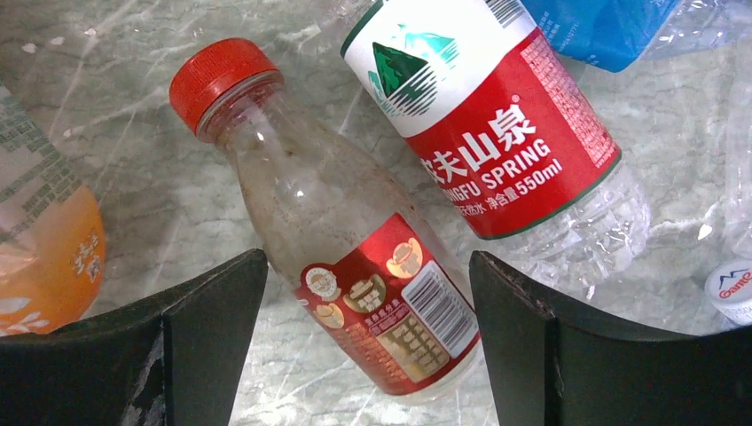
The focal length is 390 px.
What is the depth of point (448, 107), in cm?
12.6
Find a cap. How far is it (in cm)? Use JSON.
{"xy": [231, 59], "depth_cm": 13.3}
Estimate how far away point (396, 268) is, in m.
0.13
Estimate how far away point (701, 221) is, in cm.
20.9
